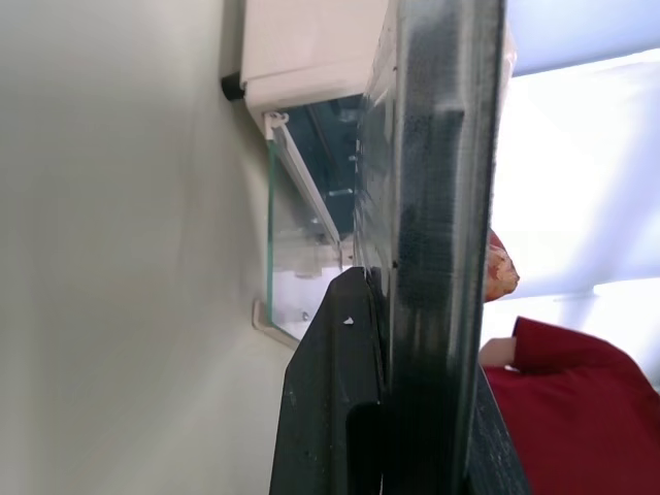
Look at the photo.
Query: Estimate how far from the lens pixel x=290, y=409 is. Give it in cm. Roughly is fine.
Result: 6 cm.
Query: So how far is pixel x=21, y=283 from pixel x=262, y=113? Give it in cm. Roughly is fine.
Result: 21 cm.
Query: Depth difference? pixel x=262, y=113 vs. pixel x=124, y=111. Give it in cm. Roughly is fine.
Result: 12 cm.
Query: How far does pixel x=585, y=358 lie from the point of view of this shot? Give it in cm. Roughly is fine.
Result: 95 cm.
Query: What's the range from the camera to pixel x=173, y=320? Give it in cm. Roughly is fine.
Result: 20 cm.
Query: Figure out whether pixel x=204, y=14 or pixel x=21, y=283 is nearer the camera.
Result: Pixel x=21, y=283.
